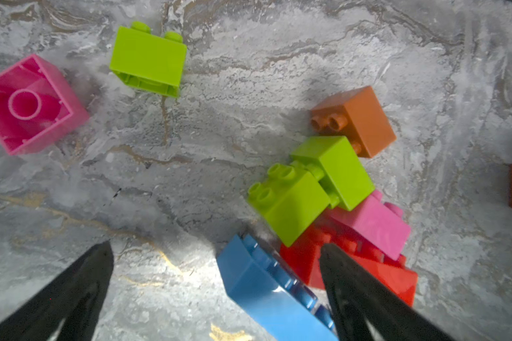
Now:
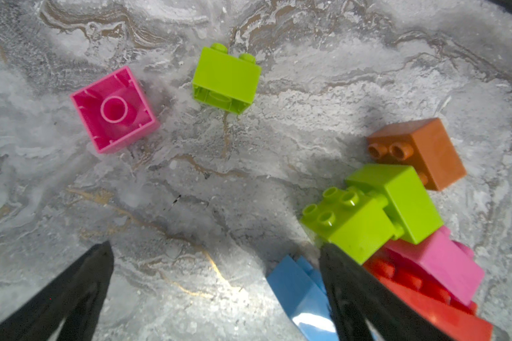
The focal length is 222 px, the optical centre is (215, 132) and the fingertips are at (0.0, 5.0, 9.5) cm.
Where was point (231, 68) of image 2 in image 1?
[153, 49]
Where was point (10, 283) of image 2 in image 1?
out of view
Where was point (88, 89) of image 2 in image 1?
out of view
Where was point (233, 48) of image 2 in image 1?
[166, 25]
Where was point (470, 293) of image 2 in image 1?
[398, 249]
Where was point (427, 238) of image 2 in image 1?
[360, 203]
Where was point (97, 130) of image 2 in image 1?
[8, 130]
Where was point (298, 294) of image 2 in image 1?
[238, 272]
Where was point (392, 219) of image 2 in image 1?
[327, 189]
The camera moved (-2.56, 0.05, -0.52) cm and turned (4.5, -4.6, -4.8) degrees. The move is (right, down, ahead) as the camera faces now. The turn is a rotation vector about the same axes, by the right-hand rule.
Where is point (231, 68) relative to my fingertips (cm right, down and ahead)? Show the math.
In image 1: (153, 49)
Lens distortion: small
Without the rotation = (153, 49) rotated by (-4.5, 4.6, 4.8) degrees = (179, 66)
Shift in x = 179 - 231 = -52 px
Pixels from centre = 179 - 215 = -36 px
Depth = (focal length × move right - pixels from centre × move ahead) / shift = (222 × (-2.56) - (-36) × (-0.52)) / (-52) = (-568.32 - 18.72) / (-52) = -587.04 / (-52) = 11.3 cm
Right of the camera ≈ 0.8 cm
Down from the camera ≈ -3.0 cm
Offset = (right, down, depth) - fingertips = (0.8, -3.0, 11.3) - (0.0, 5.0, 9.5) = (0.8, -8.0, 1.8) cm
Would closing now pinch that exact spot? no
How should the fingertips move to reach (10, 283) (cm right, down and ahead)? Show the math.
In image 1: out of view, so can't triangulate
Estimated depth ≈ 12.2 cm
Right of the camera ≈ -11.3 cm
Down from the camera ≈ 7.8 cm
Offset = (right, down, depth) - fingertips = (-11.3, 7.8, 12.2) - (0.0, 5.0, 9.5) = (-11.3, 2.8, 2.7) cm
Would closing now pinch that exact spot? no
